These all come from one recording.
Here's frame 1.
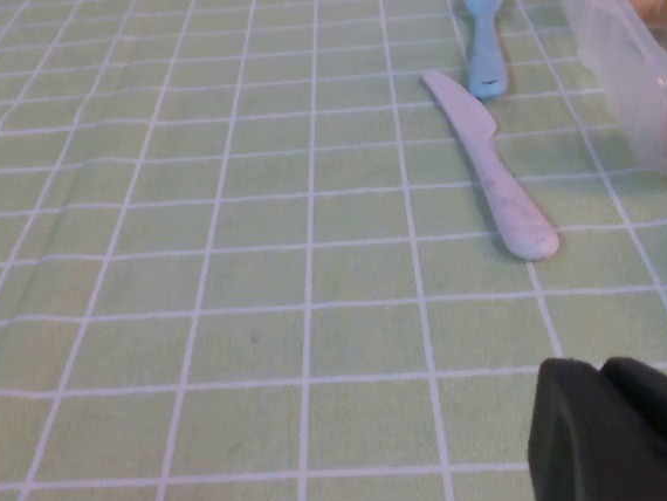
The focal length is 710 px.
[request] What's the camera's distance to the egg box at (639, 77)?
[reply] 0.328 metres.
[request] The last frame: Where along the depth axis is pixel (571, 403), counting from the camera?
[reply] 0.096 metres.
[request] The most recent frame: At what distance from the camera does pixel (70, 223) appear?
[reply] 0.354 metres.
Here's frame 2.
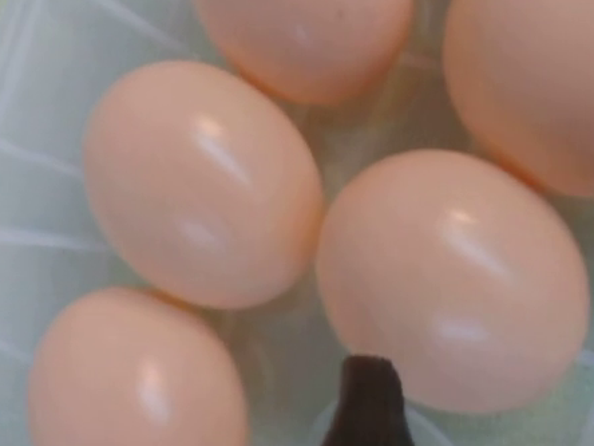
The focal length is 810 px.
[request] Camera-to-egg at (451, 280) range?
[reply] 0.126 metres.
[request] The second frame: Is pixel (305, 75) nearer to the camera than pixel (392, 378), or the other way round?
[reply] Pixel (392, 378).
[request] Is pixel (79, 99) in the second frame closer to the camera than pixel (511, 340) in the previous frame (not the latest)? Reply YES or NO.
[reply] YES.
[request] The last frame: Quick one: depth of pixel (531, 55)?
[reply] 0.125 metres.
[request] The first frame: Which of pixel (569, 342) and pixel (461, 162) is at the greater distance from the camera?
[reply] Pixel (461, 162).
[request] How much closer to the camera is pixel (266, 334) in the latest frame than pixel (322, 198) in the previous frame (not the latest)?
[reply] 0.169 metres.
